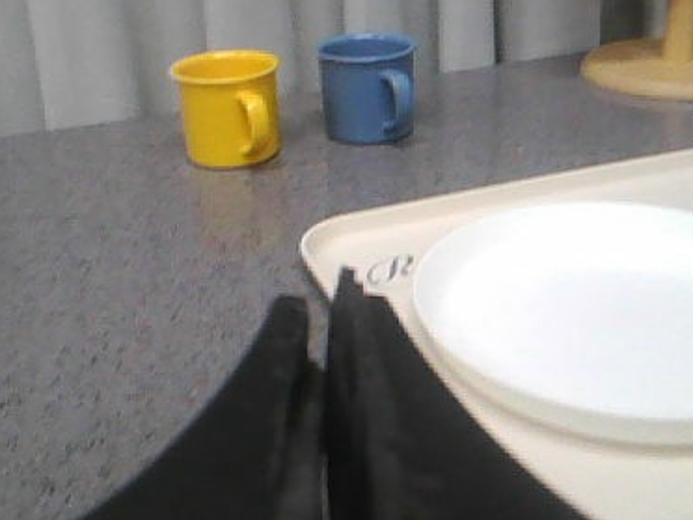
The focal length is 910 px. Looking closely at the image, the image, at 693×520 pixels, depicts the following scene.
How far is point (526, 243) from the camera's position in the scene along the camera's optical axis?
0.495m

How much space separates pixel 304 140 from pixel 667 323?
0.332 metres

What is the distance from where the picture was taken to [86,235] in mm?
553

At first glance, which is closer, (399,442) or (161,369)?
(399,442)

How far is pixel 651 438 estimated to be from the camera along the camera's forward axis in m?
0.349

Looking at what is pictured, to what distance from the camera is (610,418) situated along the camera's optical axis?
350 mm

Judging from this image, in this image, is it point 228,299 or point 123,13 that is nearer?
point 228,299

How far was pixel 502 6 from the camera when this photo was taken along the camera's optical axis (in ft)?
2.763

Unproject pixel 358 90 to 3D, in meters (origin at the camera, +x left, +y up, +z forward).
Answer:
(-0.009, 0.122, 0.649)

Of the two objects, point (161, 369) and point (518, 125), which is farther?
point (518, 125)

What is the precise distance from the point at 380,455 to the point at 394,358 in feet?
0.069

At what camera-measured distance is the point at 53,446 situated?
379mm

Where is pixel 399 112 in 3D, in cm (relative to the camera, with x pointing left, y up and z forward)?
(-3.8, 10.5, 64.5)

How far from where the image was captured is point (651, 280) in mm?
464

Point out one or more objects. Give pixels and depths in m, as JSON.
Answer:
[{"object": "round white plate", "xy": [632, 315], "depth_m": 0.436}]

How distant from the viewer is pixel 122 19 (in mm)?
720

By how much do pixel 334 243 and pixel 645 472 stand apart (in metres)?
0.223

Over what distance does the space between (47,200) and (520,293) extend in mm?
325
